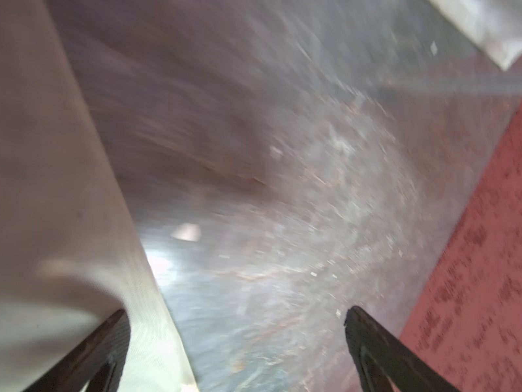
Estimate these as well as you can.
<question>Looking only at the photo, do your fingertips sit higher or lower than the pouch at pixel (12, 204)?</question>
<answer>lower</answer>
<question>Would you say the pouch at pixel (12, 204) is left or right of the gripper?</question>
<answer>left</answer>
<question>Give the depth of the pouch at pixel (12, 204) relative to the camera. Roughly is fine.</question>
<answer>around 6 cm</answer>
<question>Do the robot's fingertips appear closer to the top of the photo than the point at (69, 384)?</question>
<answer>yes</answer>
